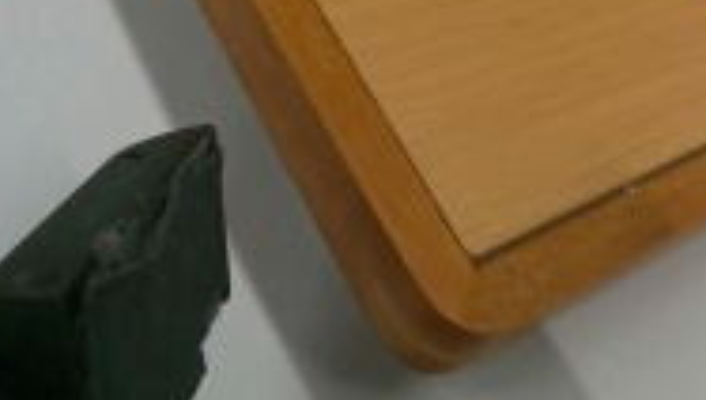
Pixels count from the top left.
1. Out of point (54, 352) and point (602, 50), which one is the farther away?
point (602, 50)
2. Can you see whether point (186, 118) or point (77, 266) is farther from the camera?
point (186, 118)
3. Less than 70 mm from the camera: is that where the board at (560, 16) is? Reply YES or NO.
NO.
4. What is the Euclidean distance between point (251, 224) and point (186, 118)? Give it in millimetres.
22
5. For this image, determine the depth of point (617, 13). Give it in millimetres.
142
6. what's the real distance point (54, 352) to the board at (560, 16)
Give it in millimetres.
103
